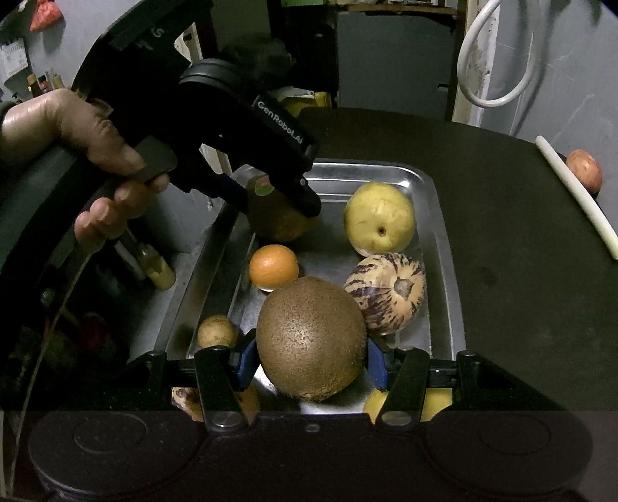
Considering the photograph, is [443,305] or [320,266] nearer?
[443,305]

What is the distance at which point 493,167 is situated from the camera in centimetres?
31.0

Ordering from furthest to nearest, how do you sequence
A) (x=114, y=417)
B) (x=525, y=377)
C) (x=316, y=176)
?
(x=316, y=176), (x=525, y=377), (x=114, y=417)

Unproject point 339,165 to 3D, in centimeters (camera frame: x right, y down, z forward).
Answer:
(2.8, -10.6, 29.4)

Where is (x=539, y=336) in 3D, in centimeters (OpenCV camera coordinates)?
(18.5, 5.8, 17.7)

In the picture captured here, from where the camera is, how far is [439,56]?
754mm

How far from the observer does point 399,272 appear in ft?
0.548

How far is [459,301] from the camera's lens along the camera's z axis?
0.188 m

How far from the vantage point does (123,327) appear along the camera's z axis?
104.9 cm

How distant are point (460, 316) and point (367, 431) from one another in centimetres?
15.8

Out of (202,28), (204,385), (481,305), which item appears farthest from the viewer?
(202,28)

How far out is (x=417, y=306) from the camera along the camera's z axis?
169 mm

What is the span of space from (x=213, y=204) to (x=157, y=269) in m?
0.379

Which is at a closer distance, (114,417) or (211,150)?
(114,417)

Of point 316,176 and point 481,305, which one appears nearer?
point 481,305

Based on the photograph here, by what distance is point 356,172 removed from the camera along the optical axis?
294mm

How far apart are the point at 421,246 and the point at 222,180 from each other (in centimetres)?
17.8

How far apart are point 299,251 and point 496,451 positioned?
0.216 meters

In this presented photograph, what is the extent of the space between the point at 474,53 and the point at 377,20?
17.04 inches

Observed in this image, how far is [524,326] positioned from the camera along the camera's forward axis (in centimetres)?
18.4

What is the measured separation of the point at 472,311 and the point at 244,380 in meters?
0.178

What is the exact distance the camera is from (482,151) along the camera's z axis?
33.3 centimetres

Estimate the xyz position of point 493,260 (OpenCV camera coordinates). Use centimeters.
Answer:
(16.3, -0.4, 22.5)
